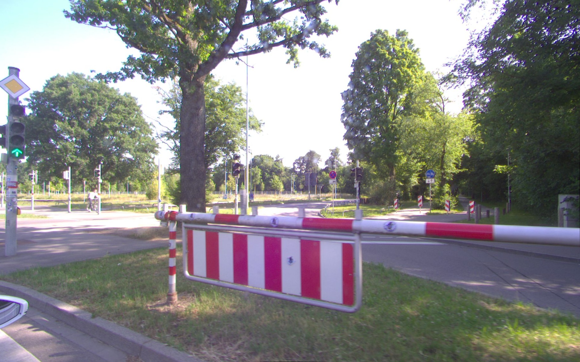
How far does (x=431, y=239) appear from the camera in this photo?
10827mm

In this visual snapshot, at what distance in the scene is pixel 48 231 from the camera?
10903mm

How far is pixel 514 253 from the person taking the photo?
840 cm

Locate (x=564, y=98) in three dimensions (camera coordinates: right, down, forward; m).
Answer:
(9.22, -2.84, 9.98)

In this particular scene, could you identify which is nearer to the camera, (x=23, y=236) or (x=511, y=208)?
(x=23, y=236)

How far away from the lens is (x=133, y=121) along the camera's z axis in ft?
156

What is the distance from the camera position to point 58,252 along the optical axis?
23.6ft

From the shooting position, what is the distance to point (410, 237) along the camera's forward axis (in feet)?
38.3

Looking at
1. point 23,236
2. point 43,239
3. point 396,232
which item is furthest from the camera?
point 396,232

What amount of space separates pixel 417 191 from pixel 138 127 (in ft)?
173

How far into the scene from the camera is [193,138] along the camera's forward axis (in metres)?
10.3

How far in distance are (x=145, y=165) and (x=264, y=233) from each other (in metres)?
44.9

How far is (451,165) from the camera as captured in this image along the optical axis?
25.7 metres

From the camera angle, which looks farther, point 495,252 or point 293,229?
point 293,229

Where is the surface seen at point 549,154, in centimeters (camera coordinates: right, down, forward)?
(1070, -129, 1225)

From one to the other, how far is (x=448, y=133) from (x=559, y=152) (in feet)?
35.8

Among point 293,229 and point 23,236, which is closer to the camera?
point 23,236

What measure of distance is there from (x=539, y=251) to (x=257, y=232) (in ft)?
28.9

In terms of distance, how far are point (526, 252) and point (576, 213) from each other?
5.11 meters

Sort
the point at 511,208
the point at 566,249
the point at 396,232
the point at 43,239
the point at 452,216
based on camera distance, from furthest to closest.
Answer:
the point at 511,208 > the point at 452,216 > the point at 396,232 > the point at 43,239 > the point at 566,249

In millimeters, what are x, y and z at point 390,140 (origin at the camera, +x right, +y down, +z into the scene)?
(10824, -4783, 32061)

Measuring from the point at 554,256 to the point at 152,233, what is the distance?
11.5 m

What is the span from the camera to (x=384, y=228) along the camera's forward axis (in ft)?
47.6
